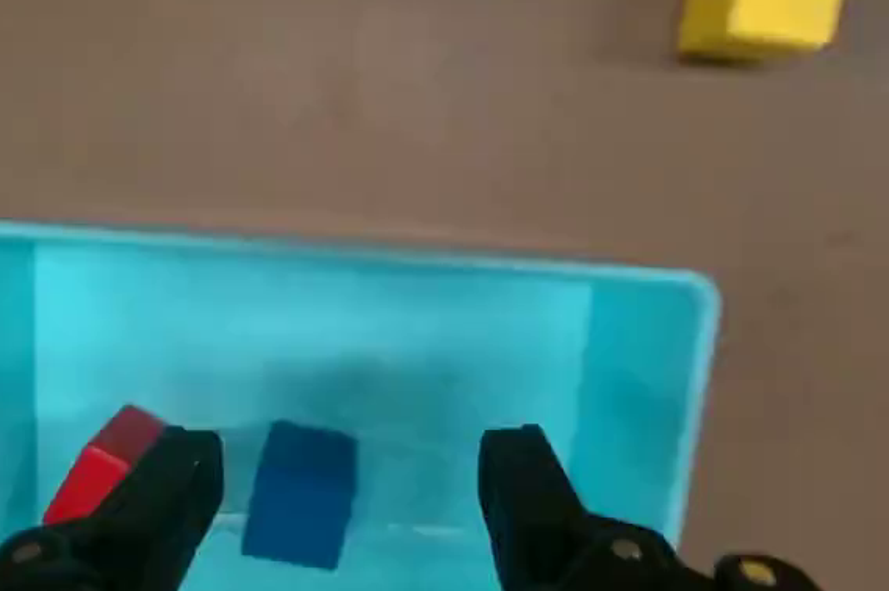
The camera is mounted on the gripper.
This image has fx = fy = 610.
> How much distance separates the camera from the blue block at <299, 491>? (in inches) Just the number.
11.2
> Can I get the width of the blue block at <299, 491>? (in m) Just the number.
0.047
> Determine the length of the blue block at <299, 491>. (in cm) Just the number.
6.9
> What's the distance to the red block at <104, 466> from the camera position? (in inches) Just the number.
10.9
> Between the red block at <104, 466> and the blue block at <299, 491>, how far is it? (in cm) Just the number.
9.1
